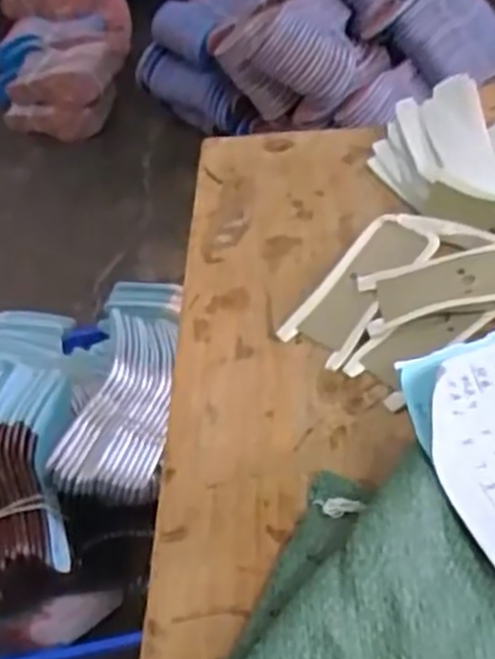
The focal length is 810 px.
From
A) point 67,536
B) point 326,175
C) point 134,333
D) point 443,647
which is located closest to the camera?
point 443,647

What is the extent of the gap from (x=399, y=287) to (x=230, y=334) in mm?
110

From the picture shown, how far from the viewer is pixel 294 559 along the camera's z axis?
0.396m

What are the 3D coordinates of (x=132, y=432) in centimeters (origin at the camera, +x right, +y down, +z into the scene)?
(-13.0, 11.7, 91.5)

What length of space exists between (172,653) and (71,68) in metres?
1.741

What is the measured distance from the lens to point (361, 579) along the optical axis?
0.360m

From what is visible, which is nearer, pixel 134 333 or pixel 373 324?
pixel 373 324

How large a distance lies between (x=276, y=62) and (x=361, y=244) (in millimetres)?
1152

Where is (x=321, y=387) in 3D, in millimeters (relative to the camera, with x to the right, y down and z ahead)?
(44, 35, 479)

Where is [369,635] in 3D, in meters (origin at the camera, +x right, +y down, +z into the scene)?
(0.055, 0.137, 0.349)

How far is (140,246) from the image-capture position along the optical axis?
1.684 metres

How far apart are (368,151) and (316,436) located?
0.268 meters

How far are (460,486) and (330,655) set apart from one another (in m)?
0.106

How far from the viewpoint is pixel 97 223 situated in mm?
1759

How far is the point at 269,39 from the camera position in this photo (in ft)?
5.339

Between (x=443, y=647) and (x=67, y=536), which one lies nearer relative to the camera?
(x=443, y=647)

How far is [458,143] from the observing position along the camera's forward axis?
60.3cm

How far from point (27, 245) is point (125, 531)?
3.163ft

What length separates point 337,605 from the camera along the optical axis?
0.355m

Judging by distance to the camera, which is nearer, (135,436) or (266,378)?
(266,378)

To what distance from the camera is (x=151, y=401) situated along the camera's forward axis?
93.3cm

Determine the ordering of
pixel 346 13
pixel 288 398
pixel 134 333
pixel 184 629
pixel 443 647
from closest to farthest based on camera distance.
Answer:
pixel 443 647 → pixel 184 629 → pixel 288 398 → pixel 134 333 → pixel 346 13

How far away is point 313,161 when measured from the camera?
24.72 inches
